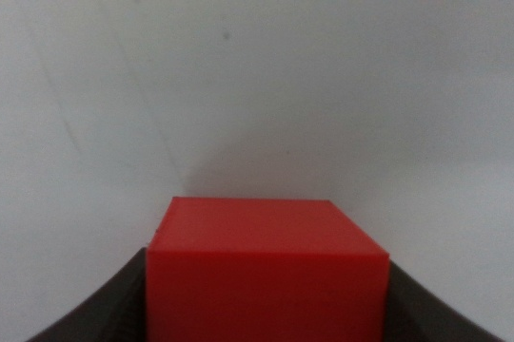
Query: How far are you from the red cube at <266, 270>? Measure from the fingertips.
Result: The fingertips are 0.9 in from the red cube at <266, 270>.
